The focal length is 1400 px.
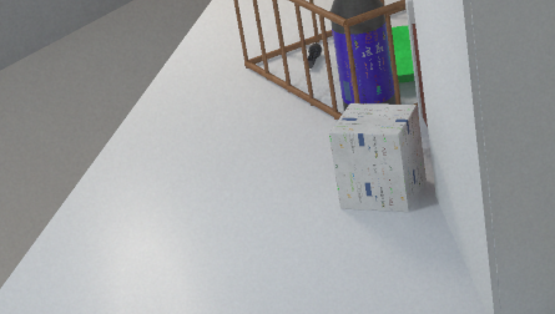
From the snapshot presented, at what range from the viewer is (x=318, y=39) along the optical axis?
168.2 centimetres

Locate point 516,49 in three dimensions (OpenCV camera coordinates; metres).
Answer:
(0.169, -0.076, 0.985)

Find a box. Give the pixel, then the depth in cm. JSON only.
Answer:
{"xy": [378, 157], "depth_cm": 126.9}

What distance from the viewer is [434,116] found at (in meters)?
1.215

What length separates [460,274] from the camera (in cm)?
117.8

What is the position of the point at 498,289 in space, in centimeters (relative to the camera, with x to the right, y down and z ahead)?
(17.0, 10.2, 107.5)

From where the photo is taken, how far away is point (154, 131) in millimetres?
1531

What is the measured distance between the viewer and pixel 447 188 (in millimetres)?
1220

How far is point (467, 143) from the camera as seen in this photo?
3.491ft

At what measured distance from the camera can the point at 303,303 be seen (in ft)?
3.862

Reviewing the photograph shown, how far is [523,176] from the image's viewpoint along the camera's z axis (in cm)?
103.0

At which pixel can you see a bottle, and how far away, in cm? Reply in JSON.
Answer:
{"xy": [362, 38], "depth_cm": 143.5}
